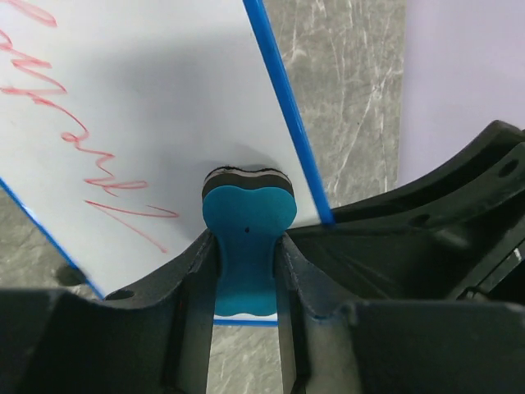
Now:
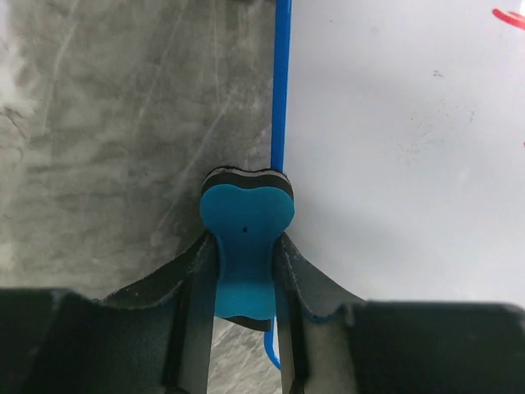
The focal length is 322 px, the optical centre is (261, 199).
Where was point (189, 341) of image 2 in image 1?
on the gripper
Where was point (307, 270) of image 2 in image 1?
on the gripper
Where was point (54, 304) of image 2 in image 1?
on the gripper
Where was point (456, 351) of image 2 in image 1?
on the gripper
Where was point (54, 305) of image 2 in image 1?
on the gripper
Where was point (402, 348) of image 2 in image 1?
on the gripper
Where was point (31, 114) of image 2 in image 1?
out of view
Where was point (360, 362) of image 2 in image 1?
on the gripper
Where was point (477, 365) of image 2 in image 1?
on the gripper
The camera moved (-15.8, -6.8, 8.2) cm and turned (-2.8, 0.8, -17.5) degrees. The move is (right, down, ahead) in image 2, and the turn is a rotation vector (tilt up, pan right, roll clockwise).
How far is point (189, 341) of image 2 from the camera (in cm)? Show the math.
Match in image 1: it moves with the camera, so can't triangulate
Estimated depth: about 7.9 cm
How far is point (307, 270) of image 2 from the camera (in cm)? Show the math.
Match in image 1: it moves with the camera, so can't triangulate
Estimated depth: about 9.6 cm
